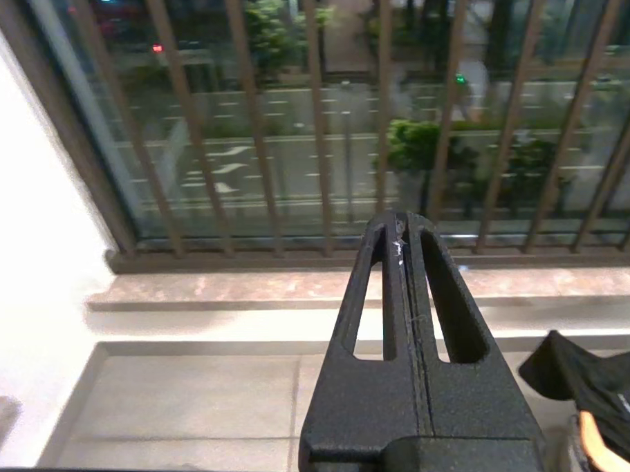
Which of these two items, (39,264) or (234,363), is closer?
(39,264)

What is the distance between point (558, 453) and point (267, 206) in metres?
0.89

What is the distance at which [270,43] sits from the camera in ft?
2.63

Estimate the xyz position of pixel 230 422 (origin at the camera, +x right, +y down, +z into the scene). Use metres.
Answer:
(-0.215, 0.482, 1.183)

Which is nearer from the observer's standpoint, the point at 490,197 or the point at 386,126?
the point at 386,126

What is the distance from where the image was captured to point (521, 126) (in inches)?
34.69

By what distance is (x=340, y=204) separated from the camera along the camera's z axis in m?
1.05

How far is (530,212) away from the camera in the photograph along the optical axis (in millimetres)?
1031

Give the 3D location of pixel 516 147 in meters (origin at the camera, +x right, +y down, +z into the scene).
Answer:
(0.421, -0.186, 0.912)

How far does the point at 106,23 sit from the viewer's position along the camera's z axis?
825 mm

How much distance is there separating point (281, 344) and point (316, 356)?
0.11 m

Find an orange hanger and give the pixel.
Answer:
(600, 454)

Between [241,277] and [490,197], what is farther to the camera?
[241,277]

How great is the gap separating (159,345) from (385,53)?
987 mm

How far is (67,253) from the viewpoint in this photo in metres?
1.10

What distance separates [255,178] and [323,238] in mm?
220

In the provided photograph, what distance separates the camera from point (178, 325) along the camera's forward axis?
4.114ft

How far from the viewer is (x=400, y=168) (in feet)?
3.17
